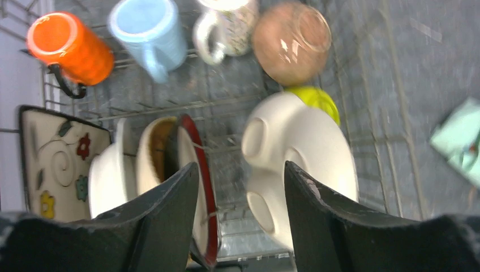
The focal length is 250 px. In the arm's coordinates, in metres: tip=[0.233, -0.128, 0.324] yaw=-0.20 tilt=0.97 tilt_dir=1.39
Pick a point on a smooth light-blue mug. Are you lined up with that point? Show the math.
Smooth light-blue mug: pixel (144, 20)
Going straight down, the gripper lands at: (246, 162)
Offset right in the image ≈ -0.149 m
Offset up in the image ≈ 0.211 m
Image right, in the arm's axes = (cos(yaw), sin(yaw)) = (cos(-0.20), sin(-0.20)) = (0.980, -0.199)
Image up, in the arm's axes = (-sin(yaw), cos(yaw)) = (0.199, 0.980)
Move = offset right · image right + offset up · image up = -0.149 · (0.980, -0.199) + 0.211 · (0.199, 0.980) = (-0.104, 0.236) m
New position = tip + move = (0.233, -0.128) + (-0.104, 0.236) = (0.129, 0.108) m
Distance to move = √((-0.104)² + 0.236²) = 0.258 m
Lined up (within 0.02 m)? 0.258 ≥ 0.02, so no
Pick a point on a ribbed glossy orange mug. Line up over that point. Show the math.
Ribbed glossy orange mug: pixel (64, 43)
Going straight down, the gripper lands at: (246, 162)
Offset right in the image ≈ -0.264 m
Offset up in the image ≈ 0.174 m
Image right, in the arm's axes = (cos(yaw), sin(yaw)) = (cos(-0.20), sin(-0.20)) = (0.980, -0.199)
Image up, in the arm's axes = (-sin(yaw), cos(yaw)) = (0.199, 0.980)
Move = offset right · image right + offset up · image up = -0.264 · (0.980, -0.199) + 0.174 · (0.199, 0.980) = (-0.224, 0.223) m
New position = tip + move = (0.233, -0.128) + (-0.224, 0.223) = (0.009, 0.095) m
Distance to move = √((-0.224)² + 0.223²) = 0.316 m
Lined up before moving (within 0.02 m)? 0.316 ≥ 0.02, so no
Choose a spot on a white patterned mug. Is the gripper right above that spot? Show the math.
White patterned mug: pixel (227, 20)
Going straight down, the gripper lands at: (246, 162)
Offset right in the image ≈ -0.024 m
Offset up in the image ≈ 0.196 m
Image right, in the arm's axes = (cos(yaw), sin(yaw)) = (cos(-0.20), sin(-0.20)) = (0.980, -0.199)
Image up, in the arm's axes = (-sin(yaw), cos(yaw)) = (0.199, 0.980)
Move = offset right · image right + offset up · image up = -0.024 · (0.980, -0.199) + 0.196 · (0.199, 0.980) = (0.015, 0.197) m
New position = tip + move = (0.233, -0.128) + (0.015, 0.197) = (0.248, 0.069) m
Distance to move = √(0.015² + 0.197²) = 0.198 m
Lined up (within 0.02 m)? 0.198 ≥ 0.02, so no
